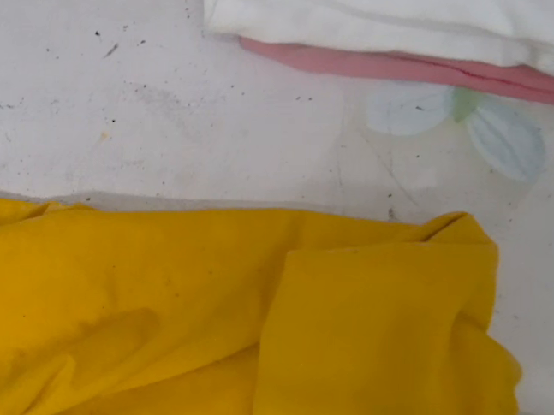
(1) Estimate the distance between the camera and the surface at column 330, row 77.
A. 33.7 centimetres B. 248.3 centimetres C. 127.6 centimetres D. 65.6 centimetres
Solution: A
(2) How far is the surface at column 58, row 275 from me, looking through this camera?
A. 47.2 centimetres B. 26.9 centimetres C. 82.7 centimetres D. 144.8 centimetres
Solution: B
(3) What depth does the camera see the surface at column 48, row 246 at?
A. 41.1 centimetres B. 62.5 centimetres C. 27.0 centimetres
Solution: C
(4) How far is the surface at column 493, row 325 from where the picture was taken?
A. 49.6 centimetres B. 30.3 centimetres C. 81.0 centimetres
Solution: B
